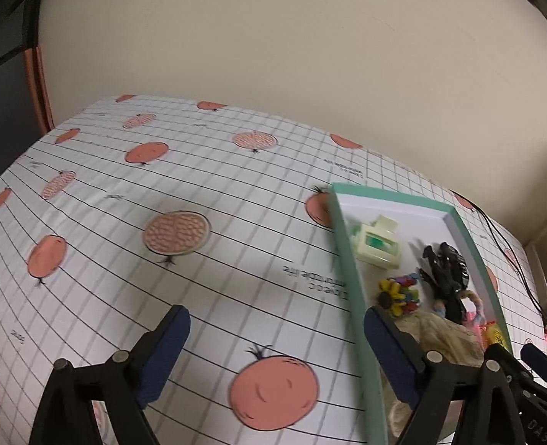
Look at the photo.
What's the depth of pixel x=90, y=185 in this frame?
26.1 cm.
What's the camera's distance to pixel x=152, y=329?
16.2 cm.
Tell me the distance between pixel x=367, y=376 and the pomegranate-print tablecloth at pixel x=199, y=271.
17.3 cm.
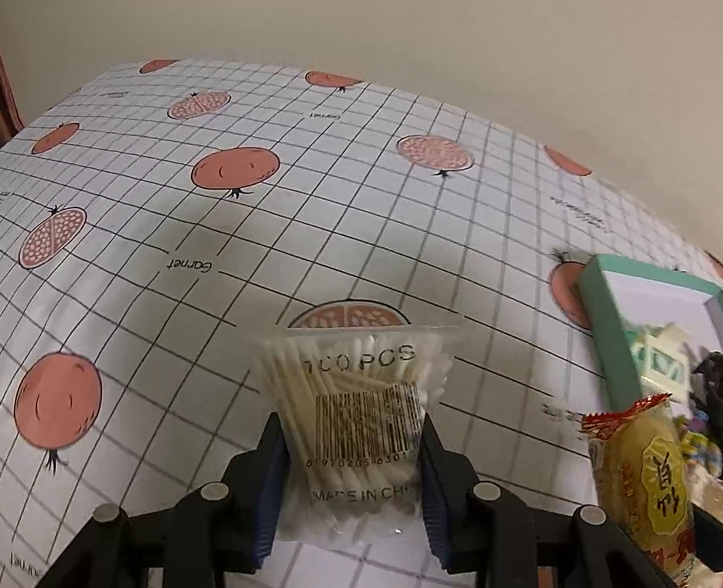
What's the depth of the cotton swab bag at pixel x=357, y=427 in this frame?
10.2 cm.
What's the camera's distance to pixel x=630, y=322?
23.1 cm.
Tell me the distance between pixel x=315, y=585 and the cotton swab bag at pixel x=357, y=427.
9.2 cm.
